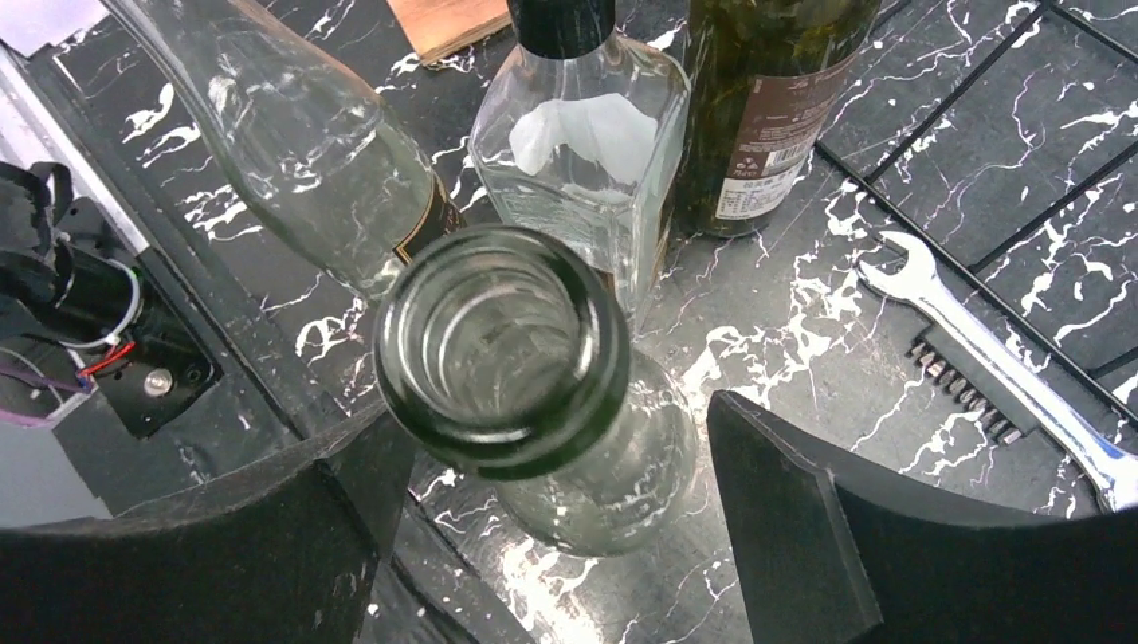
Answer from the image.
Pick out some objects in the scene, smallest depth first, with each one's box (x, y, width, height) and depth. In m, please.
- clear glass bottle: [468, 0, 222, 330]; 0.179 m
- clear glass bottle: [105, 0, 357, 301]; 0.230 m
- green glass bottle: [672, 0, 208, 237]; 0.231 m
- silver wrench: [856, 231, 282, 280]; 0.316 m
- black bit holder: [910, 326, 127, 118]; 0.341 m

